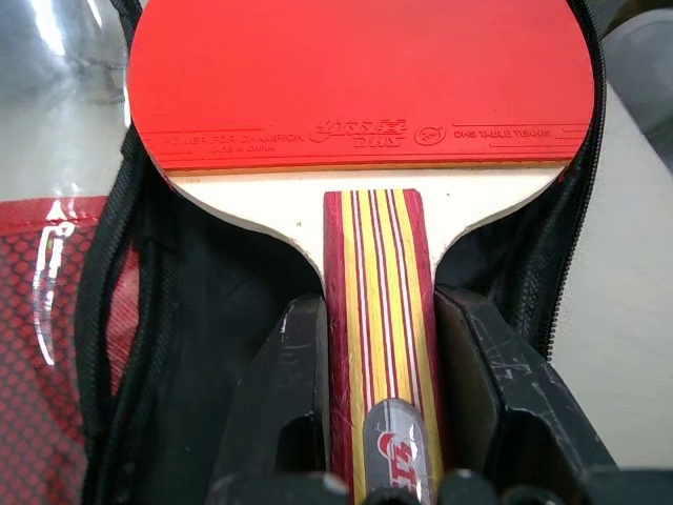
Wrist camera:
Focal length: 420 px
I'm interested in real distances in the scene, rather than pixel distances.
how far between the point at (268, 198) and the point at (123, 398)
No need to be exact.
about 7 cm
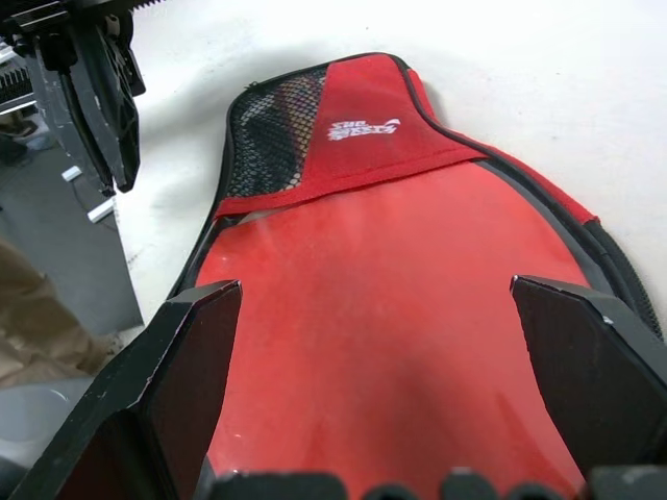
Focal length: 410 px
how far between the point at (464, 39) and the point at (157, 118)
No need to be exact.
about 23 cm
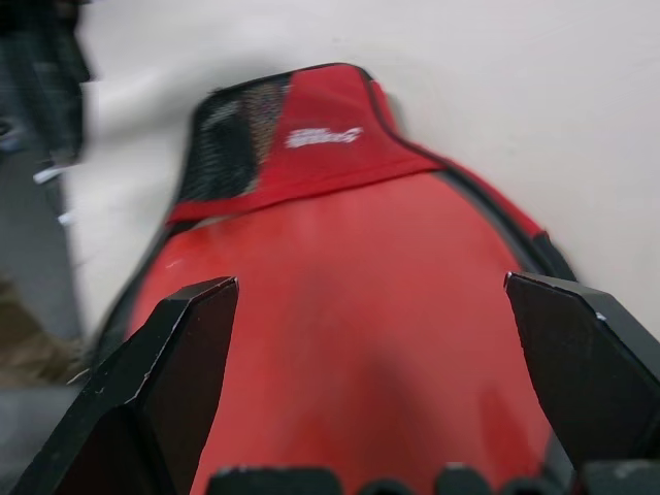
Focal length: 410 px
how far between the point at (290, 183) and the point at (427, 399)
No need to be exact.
about 11 cm
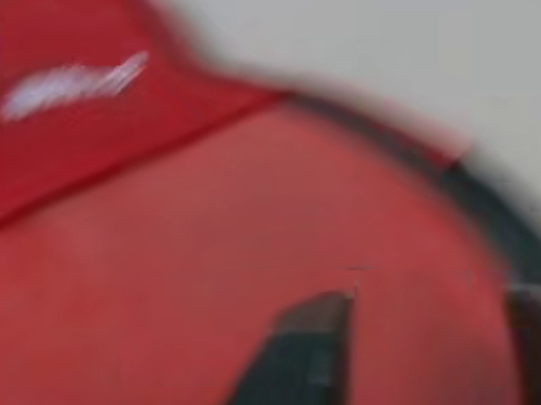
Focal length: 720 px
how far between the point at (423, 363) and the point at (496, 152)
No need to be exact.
about 7 cm
